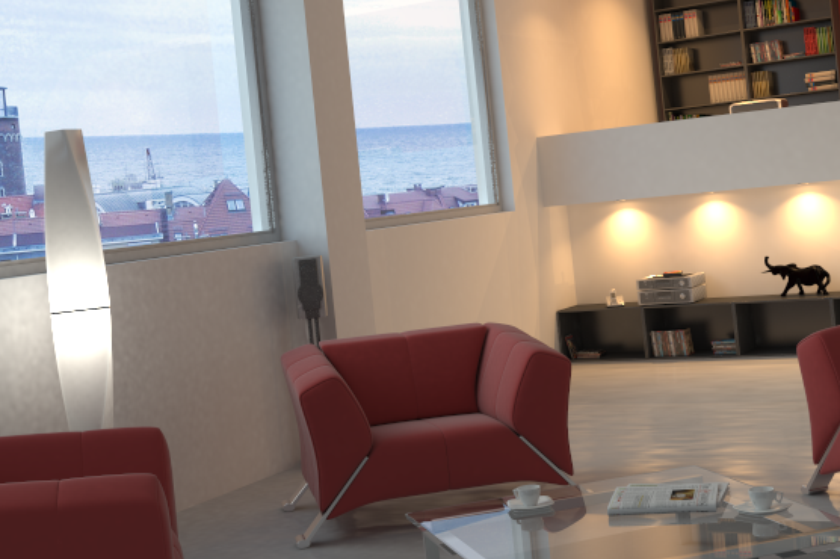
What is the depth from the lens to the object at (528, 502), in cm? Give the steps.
Opposite edges: (504, 503), (553, 503)
Actual span across the line of sight: about 16.3 cm
Apparent span = 553 - 504 = 49 px
Focal length: about 1340 px
Depth = focal length * actual span / apparent span = 1340 * 16.3 / 49 = 445.8 cm
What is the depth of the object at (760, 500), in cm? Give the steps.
Opposite edges: (733, 507), (787, 506)
Actual span across the line of sight: about 16.6 cm
Apparent span = sqrt((787 - 733)^2 + (507 - 506)^2) = 54 px
Depth = focal length * actual span / apparent span = 1340 * 16.6 / 54 = 411.9 cm
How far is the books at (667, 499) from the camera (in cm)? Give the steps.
Opposite edges: (610, 500), (724, 495)
Actual span across the line of sight: about 37.2 cm
Apparent span = sqrt((724 - 610)^2 + (500 - 495)^2) = 114 px
Depth = focal length * actual span / apparent span = 1340 * 37.2 / 114 = 437.3 cm
